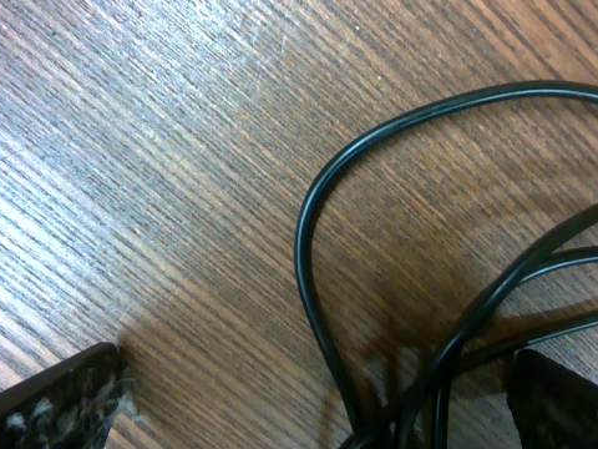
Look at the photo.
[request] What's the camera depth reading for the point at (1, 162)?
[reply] Approx. 95 mm
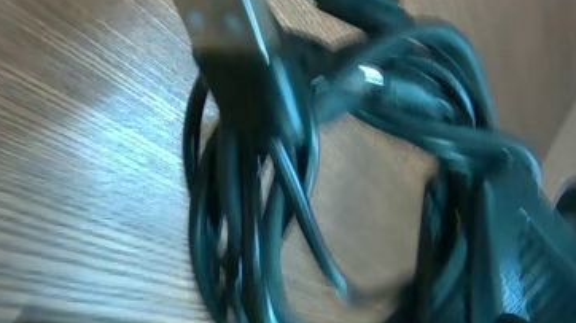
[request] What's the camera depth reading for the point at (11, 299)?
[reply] Approx. 220 mm
